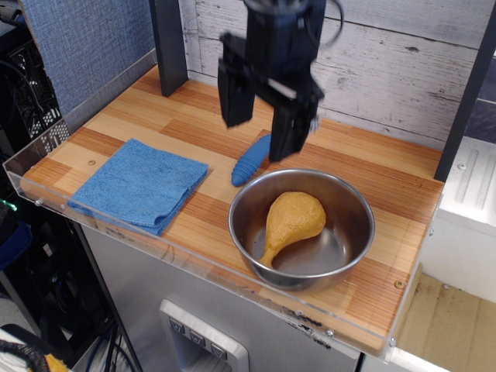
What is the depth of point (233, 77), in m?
0.352
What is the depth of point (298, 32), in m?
0.309
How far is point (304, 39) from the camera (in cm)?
31.6
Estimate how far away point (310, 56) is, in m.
0.330
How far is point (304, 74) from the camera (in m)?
0.319
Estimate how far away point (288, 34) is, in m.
0.304
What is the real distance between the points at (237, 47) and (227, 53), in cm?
1.8
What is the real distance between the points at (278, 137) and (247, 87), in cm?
5.1
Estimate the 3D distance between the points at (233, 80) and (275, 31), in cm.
6.5
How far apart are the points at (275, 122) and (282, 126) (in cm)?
0.7
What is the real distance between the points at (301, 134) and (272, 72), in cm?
5.3
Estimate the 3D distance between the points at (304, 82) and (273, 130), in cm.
3.9
